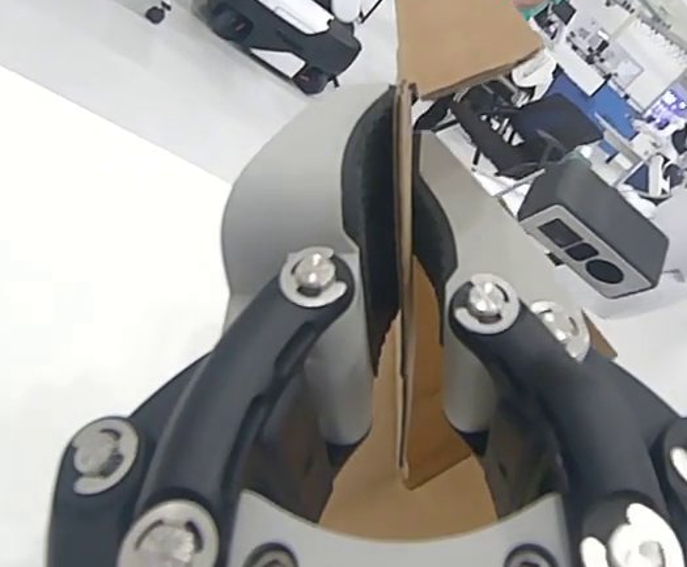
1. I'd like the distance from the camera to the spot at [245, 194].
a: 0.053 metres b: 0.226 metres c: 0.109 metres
c: 0.109 metres
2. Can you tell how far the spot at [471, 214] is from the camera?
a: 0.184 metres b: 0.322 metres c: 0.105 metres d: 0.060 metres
c: 0.105 metres
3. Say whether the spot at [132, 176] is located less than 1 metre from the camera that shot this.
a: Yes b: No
a: Yes
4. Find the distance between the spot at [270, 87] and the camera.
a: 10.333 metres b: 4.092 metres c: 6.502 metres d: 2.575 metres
d: 2.575 metres
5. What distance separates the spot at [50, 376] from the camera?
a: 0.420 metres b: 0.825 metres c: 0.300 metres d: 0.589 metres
a: 0.420 metres
